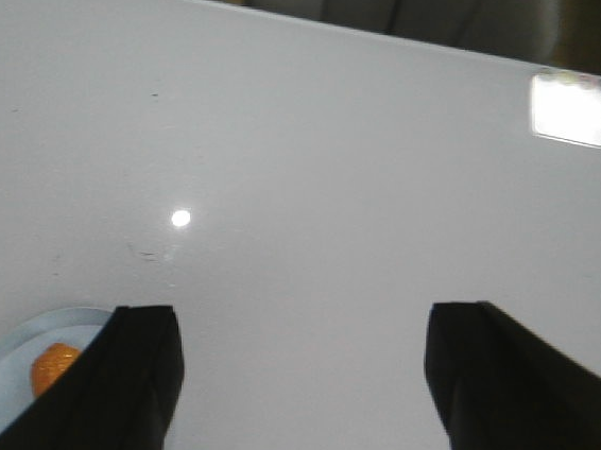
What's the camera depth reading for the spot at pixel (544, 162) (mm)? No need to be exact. 675
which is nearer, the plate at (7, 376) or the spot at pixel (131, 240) plate at (7, 376)
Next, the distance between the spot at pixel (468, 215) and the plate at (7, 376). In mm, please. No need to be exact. 512
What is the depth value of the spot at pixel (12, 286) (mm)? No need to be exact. 530
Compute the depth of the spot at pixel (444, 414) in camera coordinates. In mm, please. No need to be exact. 103
